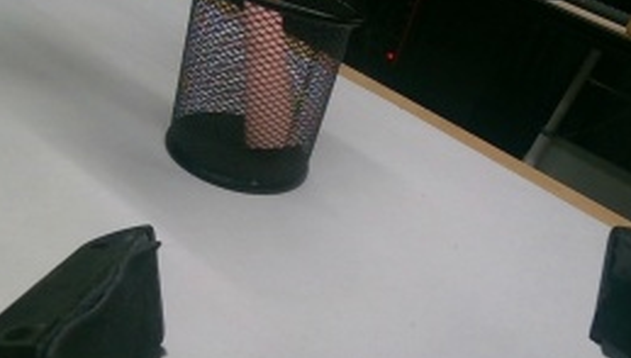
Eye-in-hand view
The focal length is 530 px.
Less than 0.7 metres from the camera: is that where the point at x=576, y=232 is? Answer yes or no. yes
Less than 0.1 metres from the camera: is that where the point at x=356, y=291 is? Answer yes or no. no
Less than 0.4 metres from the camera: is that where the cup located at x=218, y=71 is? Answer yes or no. yes
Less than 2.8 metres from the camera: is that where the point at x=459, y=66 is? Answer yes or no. yes
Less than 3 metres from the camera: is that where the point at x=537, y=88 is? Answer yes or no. yes
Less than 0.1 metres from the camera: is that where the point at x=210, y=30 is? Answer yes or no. no
